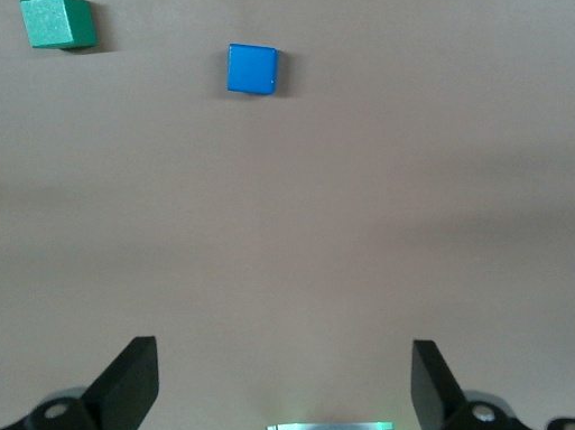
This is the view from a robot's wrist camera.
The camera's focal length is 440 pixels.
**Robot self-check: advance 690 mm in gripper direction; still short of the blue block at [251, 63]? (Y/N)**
N

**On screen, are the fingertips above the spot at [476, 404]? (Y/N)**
Y

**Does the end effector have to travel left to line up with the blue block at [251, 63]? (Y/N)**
Y

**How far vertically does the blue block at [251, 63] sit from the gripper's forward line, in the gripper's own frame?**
up by 162 mm

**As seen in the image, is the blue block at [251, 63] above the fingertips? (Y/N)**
Y

